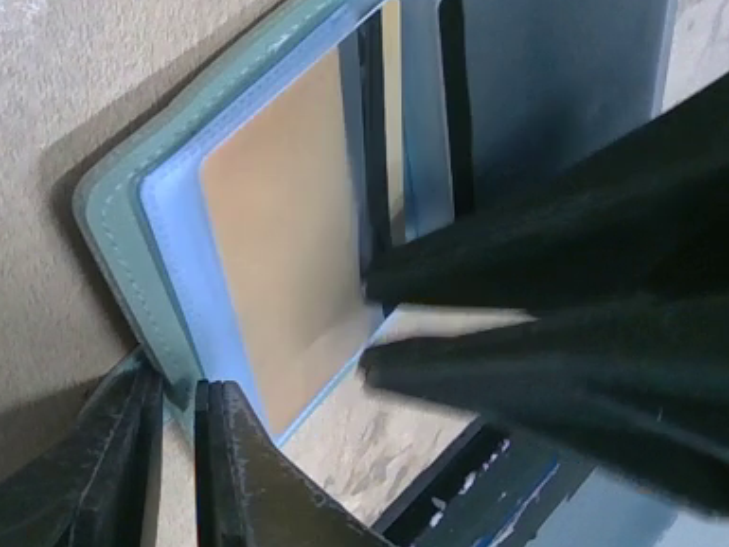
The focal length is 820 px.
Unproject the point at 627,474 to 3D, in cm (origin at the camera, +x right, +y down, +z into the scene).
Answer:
(5.2, 4.1, 18.0)

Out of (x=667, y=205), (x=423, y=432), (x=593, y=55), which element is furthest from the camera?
(x=423, y=432)

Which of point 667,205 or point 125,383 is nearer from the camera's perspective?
point 125,383

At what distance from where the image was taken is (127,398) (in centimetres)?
12.2

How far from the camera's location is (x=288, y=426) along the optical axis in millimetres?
188

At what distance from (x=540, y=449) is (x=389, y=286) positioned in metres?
0.23

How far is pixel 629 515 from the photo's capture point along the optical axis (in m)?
0.68

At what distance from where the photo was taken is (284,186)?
0.481 ft

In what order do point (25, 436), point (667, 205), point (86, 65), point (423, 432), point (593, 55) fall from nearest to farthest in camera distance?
1. point (86, 65)
2. point (25, 436)
3. point (667, 205)
4. point (593, 55)
5. point (423, 432)

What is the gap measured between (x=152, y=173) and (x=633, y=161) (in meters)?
0.09

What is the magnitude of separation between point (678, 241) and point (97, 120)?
0.377ft

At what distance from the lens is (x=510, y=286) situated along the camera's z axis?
0.607 ft

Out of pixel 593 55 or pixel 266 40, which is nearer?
pixel 266 40

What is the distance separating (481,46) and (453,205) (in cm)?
3.7

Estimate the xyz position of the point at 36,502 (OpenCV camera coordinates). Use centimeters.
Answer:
(-3.4, 2.4, 8.1)

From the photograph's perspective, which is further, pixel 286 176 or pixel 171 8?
pixel 286 176

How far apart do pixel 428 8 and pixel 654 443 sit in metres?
0.10

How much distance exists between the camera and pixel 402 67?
15.9 cm

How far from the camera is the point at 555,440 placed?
17.8 cm

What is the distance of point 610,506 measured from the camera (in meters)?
0.59

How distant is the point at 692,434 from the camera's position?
0.16 metres

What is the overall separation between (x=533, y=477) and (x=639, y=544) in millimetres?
459

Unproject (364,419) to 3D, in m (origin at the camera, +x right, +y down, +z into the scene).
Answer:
(-0.001, 0.041, 0.237)
